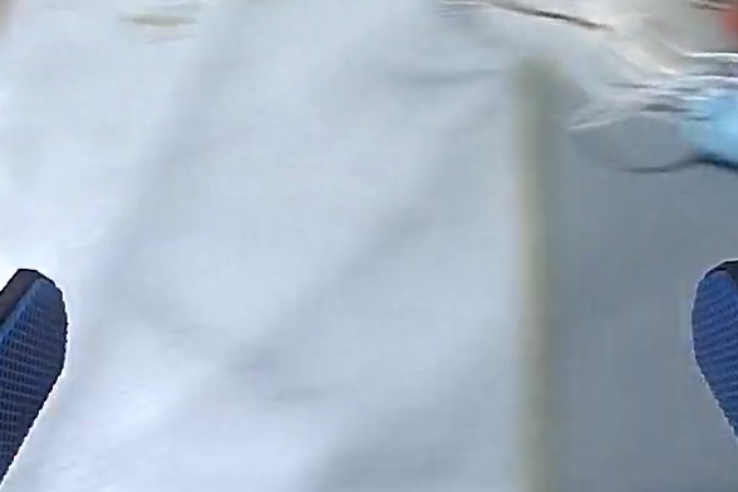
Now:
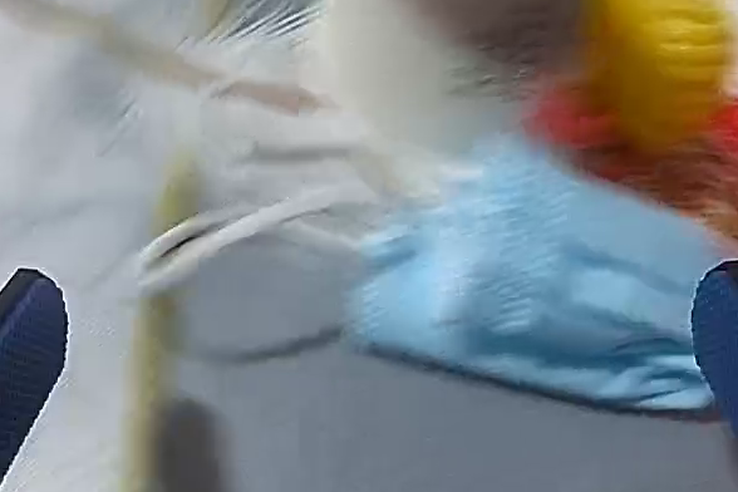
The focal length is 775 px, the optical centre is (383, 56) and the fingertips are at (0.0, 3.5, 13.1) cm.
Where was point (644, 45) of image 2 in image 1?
out of view
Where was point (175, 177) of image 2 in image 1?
[525, 61]
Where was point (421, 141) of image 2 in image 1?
[667, 43]
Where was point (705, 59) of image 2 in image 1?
out of view
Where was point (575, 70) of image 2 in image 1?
out of view
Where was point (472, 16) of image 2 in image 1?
out of view
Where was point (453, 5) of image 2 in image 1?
out of view
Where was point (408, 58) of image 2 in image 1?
out of view
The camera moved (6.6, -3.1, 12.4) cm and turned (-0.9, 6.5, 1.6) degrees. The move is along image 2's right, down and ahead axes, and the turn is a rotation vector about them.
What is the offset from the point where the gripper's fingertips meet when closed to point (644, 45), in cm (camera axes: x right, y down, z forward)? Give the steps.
In image 1: out of view, so can't triangulate
Depth by eye ≈ 17.3 cm
Right of the camera ≈ 6.1 cm
Down from the camera ≈ -0.2 cm
From the fingertips = (right, down, depth) - fingertips = (6.1, -0.2, 17.3) - (0.0, 3.5, 13.1) = (6.1, -3.7, 4.2) cm
Between the fingers? no
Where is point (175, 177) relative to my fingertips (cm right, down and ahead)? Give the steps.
In image 1: (525, 61)
Lens distortion: small
Without the rotation = (525, 61) rotated by (0.9, -6.5, -1.6) degrees = (436, 46)
Shift in x = 436 - 175 = 261 px
Pixels from centre = 436 - 383 = 53 px
Depth = (focal length × move right - pixels from centre × move ahead) / shift = (775 × 6.6 - 53 × 12.4) / 261 = (5115 - 657.2) / 261 = 4457.8 / 261 = 17.1 cm
Right of the camera ≈ -4.8 cm
Down from the camera ≈ 2.8 cm
From the fingertips = (right, down, depth) - fingertips = (-4.8, 2.8, 17.1) - (0.0, 3.5, 13.1) = (-4.8, -0.7, 4.0) cm
Between the fingers? no
